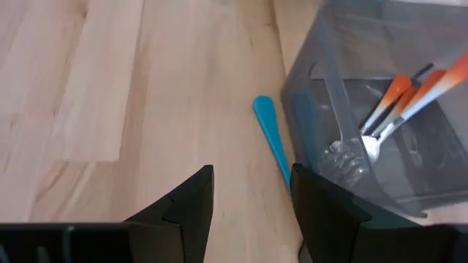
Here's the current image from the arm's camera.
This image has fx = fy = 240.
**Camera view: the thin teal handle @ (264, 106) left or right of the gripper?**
right

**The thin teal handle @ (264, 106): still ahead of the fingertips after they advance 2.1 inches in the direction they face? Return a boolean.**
true

